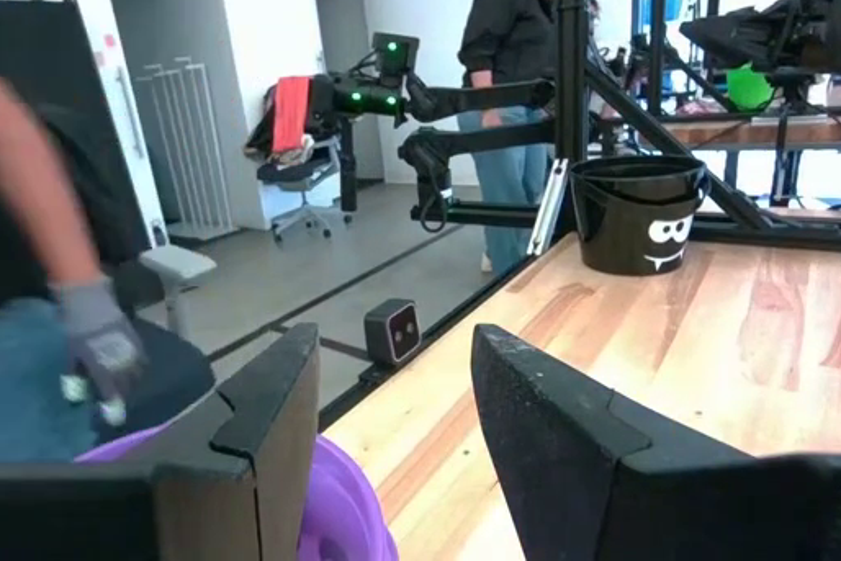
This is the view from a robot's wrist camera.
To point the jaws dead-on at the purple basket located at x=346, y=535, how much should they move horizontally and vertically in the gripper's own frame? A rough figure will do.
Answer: 15 millimetres to the left, 113 millimetres down
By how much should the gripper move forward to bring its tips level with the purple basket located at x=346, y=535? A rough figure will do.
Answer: roughly 59 millimetres
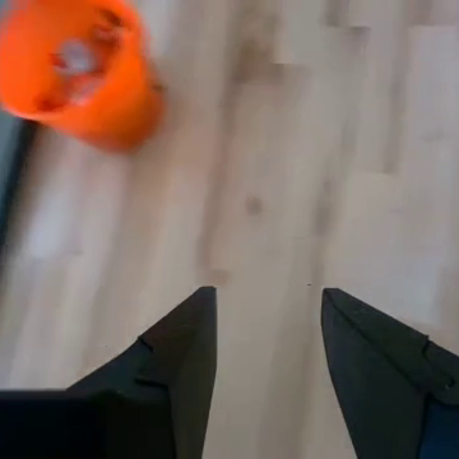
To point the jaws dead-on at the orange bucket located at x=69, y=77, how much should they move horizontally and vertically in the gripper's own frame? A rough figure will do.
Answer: 174 millimetres to the left, 62 millimetres up
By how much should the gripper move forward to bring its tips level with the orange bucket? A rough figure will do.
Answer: roughly 339 millimetres
